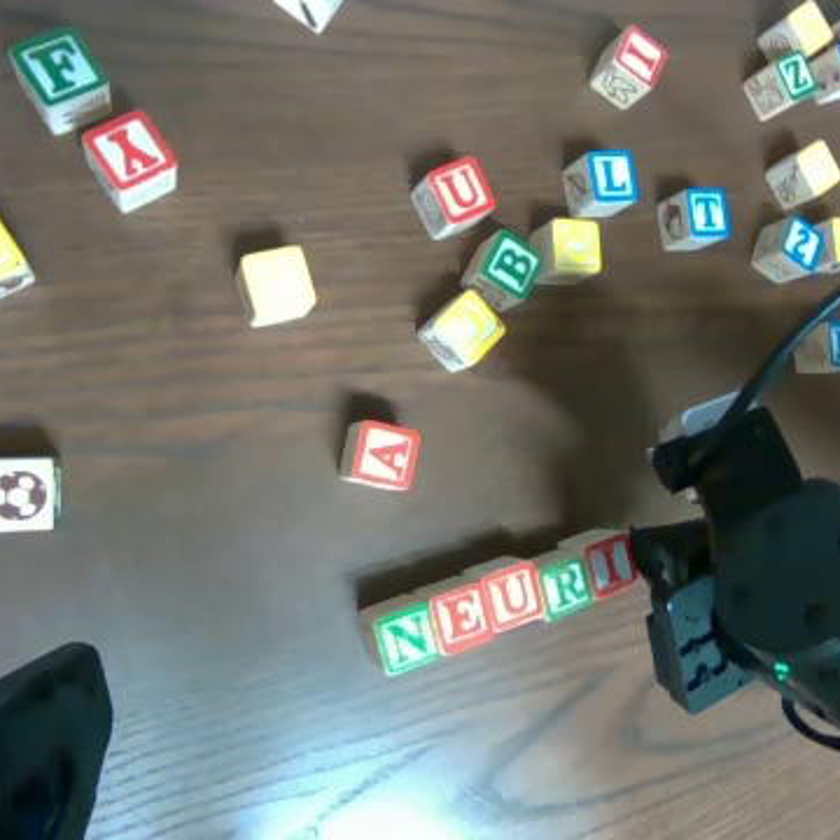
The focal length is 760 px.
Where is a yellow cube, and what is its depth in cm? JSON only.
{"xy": [274, 283], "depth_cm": 36.4}
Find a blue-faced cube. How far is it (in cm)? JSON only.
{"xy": [694, 213], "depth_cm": 46.1}
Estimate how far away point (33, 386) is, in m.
0.350
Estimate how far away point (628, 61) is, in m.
0.452
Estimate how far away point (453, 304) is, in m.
0.398
